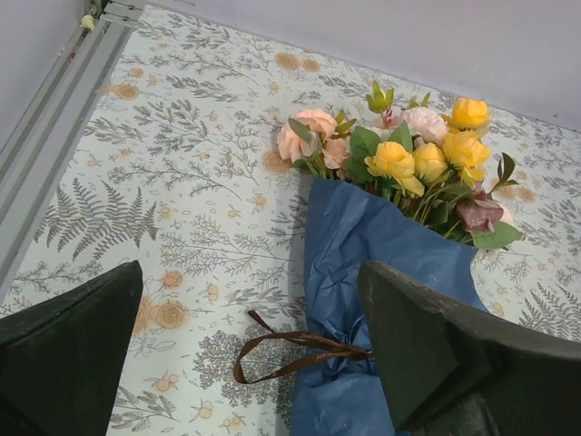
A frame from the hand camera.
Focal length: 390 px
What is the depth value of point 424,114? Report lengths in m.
0.462m
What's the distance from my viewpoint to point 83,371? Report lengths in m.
0.095m
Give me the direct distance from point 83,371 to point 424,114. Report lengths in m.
0.449m
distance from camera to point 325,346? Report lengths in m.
0.377m
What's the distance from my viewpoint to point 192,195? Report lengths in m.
0.461m
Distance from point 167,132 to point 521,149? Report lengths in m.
0.574m
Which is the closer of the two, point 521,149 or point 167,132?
point 167,132
